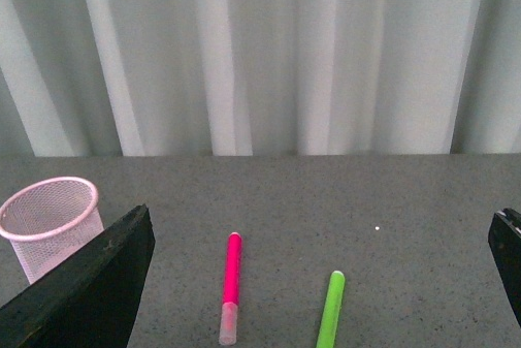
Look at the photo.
Distance and direction, both horizontal and vertical, from the gripper's aim to the green marker? No need to be exact. 5 cm right and 28 cm down
Please say whether the pink pen lies to the right of the robot's hand. Yes or no? no
Tell me how much farther the gripper must advance to line up with the green marker. No need to be exact. 21 cm
if the hand moves 10 cm straight ahead, does it still fall short of the pink pen
Yes or no? yes
